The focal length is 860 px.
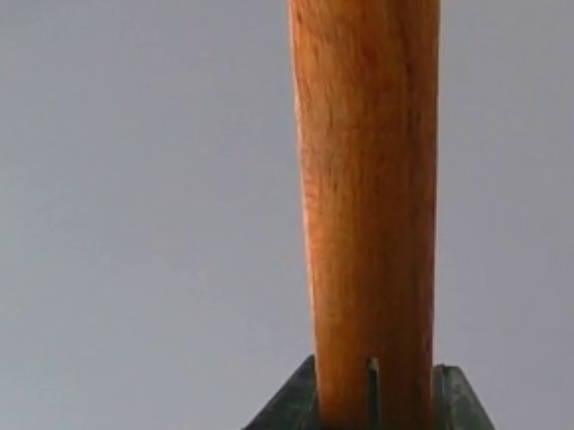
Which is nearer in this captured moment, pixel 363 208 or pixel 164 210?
pixel 363 208

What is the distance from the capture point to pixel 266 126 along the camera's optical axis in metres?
0.603

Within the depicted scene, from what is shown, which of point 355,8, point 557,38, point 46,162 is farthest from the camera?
point 46,162

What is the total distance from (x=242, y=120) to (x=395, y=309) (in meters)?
0.516

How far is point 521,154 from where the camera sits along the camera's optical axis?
1.932ft

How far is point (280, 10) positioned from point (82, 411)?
311mm

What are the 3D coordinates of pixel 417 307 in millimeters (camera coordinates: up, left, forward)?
(-11, -15, 96)

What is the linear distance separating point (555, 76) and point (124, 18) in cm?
29.7

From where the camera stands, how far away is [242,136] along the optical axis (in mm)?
605

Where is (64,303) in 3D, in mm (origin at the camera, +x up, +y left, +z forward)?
(-62, 150, 625)

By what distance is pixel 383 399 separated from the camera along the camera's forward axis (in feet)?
0.331

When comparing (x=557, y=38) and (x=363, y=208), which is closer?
(x=363, y=208)

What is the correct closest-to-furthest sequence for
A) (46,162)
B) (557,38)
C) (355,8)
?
1. (355,8)
2. (557,38)
3. (46,162)

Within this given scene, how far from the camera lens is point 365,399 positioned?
0.101 m

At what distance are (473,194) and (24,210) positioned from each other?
1.011 feet

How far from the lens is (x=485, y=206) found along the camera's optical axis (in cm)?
59.4

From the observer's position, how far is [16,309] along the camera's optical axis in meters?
0.628

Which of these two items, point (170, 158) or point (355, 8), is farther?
point (170, 158)

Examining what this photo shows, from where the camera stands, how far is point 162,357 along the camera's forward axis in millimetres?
622

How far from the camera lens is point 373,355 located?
98mm

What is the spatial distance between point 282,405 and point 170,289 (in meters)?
0.507

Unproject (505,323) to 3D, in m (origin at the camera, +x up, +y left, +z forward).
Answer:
(-0.078, -0.157, 0.599)

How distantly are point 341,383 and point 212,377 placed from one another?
0.530m
